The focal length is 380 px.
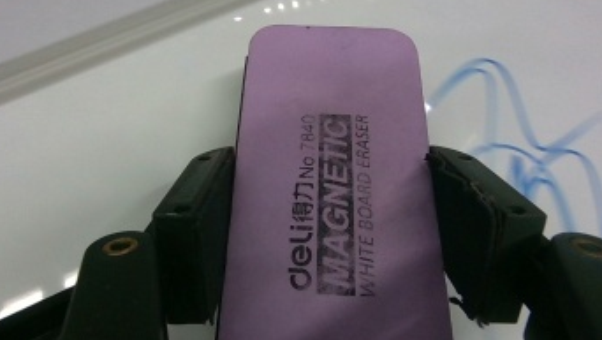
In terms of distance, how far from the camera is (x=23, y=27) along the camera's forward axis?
16.1 cm

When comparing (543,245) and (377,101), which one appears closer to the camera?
(543,245)

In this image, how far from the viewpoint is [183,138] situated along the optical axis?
0.434ft

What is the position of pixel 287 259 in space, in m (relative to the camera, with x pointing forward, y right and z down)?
(0.081, -0.003, 0.019)

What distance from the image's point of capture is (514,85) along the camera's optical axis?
14.5cm

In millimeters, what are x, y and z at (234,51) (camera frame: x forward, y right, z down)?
(147, -26, -46)

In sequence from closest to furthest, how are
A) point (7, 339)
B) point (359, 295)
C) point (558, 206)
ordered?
point (7, 339) → point (359, 295) → point (558, 206)

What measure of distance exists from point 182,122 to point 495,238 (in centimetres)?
10.6

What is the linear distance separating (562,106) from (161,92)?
14.8 centimetres

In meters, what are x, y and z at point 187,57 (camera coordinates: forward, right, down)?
(0.146, -0.044, -0.044)

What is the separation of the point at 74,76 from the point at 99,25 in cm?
3.3

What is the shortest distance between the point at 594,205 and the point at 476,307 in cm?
8.4

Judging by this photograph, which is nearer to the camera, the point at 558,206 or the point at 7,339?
the point at 7,339

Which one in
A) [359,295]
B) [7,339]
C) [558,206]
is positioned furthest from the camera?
[558,206]

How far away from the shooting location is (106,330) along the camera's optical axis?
0.047m

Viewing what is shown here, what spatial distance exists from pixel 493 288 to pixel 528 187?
0.237 ft

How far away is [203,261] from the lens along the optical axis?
7.1 cm

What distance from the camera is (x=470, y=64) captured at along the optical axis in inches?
5.83

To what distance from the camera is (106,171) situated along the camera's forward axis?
0.127 m

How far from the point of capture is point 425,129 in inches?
3.72

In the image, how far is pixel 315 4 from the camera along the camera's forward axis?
158mm

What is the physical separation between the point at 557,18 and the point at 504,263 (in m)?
0.139
